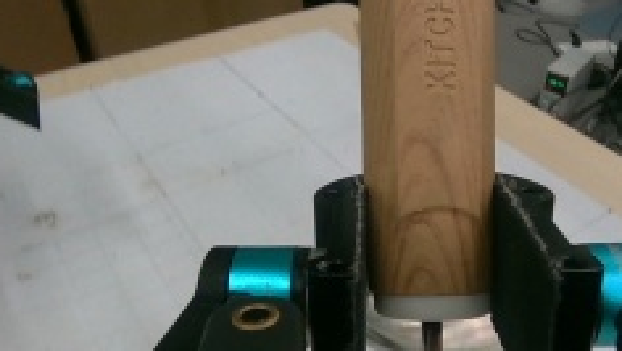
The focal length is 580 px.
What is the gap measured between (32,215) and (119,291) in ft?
0.37

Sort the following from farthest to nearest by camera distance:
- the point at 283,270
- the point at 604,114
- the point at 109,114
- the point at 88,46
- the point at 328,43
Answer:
the point at 88,46
the point at 604,114
the point at 328,43
the point at 109,114
the point at 283,270

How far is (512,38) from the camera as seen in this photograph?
2199mm

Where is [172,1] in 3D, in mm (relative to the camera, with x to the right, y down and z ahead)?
(-447, -570, 1963)

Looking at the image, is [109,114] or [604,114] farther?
[604,114]

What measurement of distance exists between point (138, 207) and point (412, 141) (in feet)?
1.18

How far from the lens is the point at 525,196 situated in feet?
0.29

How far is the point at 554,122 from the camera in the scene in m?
0.48

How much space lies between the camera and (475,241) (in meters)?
0.10

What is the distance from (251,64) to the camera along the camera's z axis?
1.981 feet

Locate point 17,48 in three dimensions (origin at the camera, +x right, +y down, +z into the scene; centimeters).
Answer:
(-90.7, -39.1, 189.7)

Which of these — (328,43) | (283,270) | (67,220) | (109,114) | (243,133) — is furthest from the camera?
(328,43)

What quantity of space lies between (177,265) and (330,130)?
0.18m

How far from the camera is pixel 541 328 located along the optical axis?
7.3 cm

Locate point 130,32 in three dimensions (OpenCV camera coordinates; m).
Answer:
(-0.578, -0.460, 1.947)

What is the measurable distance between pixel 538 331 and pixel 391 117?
4.2 cm

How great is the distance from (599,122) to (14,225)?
1.61 metres

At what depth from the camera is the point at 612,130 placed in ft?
5.24

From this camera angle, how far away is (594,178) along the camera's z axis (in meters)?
0.42

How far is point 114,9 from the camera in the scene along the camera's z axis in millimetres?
1886

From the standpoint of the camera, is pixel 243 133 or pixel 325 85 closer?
pixel 243 133

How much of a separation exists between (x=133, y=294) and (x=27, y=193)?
14.7cm

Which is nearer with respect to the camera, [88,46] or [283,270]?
[283,270]
